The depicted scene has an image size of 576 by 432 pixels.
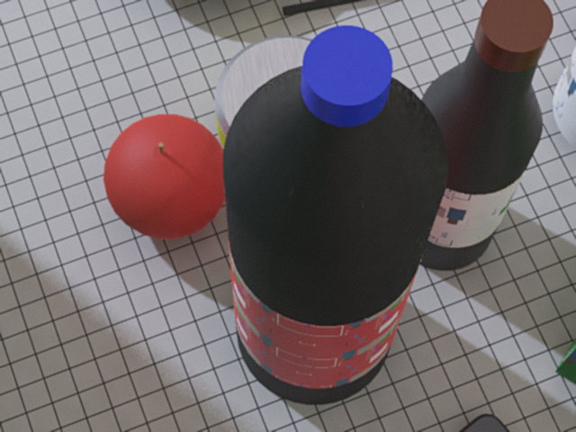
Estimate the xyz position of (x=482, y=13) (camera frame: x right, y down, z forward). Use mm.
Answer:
(80, -83, 507)

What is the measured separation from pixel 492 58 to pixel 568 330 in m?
0.239

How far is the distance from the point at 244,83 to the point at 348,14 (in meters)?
0.099

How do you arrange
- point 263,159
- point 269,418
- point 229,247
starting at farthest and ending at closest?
point 269,418 > point 229,247 > point 263,159

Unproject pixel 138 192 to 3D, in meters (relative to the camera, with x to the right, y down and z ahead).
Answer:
(-0.081, -0.013, 0.662)

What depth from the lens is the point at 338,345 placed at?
56.6 centimetres

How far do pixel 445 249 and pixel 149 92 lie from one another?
0.208 metres

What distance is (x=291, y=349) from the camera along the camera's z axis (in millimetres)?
582

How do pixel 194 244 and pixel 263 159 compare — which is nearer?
pixel 263 159

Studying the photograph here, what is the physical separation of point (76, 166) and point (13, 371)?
5.00 inches

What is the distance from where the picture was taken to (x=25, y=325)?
69.4 cm

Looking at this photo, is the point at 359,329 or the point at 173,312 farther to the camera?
the point at 173,312

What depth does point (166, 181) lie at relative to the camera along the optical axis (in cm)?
66.0

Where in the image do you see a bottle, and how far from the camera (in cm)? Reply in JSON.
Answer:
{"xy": [487, 128], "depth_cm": 55.7}

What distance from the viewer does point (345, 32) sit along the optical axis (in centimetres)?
41.1

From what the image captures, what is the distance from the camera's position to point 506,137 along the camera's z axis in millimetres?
563

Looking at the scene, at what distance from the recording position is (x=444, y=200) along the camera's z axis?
0.618m

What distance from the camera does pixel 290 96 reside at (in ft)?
1.433
